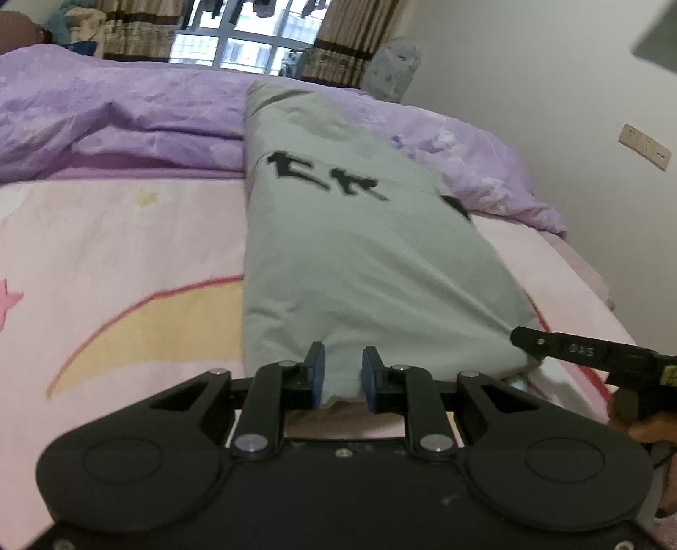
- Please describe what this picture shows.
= A black gripper faces a grey piece of fabric with dark markings laid out on a bed, with a second gripper arm at the right and a curtained window in the background.
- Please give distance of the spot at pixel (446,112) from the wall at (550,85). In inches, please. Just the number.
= 31.0
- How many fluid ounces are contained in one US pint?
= 16 fluid ounces
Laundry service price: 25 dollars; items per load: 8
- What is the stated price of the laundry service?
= The stated price of the laundry service is 25 dollars.
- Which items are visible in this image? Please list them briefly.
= Grey fabric, bed, purple bedding, grippers, curtains, window, wall outlet
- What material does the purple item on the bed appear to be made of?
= It appears to be made of soft woven fabric.
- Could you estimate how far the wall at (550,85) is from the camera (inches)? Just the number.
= 43.4
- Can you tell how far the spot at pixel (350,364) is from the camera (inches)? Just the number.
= 6.1
